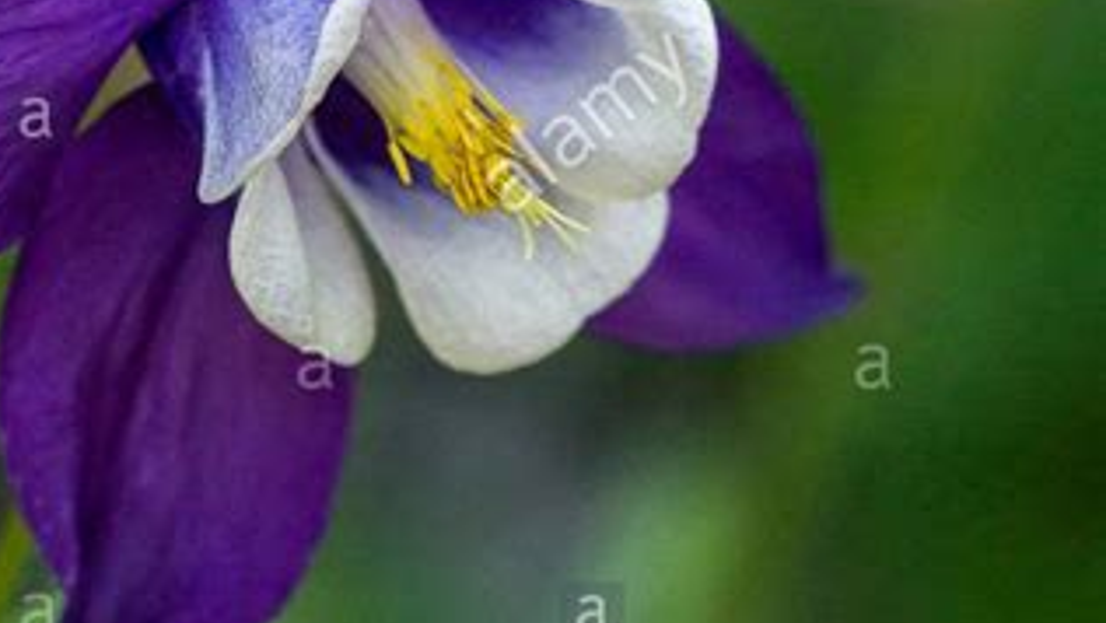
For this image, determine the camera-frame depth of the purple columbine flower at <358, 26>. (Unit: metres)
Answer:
0.175 metres from the camera.
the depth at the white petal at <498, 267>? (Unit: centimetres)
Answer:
Roughly 18.9 centimetres from the viewpoint.
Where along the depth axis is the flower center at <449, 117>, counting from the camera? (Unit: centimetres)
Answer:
It's 18.7 centimetres away.
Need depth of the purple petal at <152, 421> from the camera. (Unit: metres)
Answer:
It's 0.190 metres away.
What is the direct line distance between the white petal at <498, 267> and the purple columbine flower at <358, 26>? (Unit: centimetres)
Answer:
Close to 1.8 centimetres.
